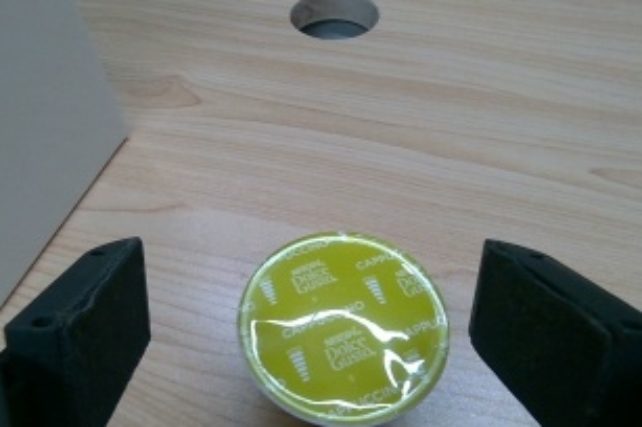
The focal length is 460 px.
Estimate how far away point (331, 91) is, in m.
0.218
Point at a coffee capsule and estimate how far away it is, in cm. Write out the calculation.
Pixel: (341, 327)
Edge pixels: (239, 330), (448, 330)
Apparent span = 448 - 239 = 209 px
Physical span ~ 5.1 cm
Distance from the camera = focal length * physical span / apparent span = 460 * 5.1 / 209 = 11.2 cm
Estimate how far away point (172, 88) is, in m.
0.226
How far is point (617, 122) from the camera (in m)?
0.197
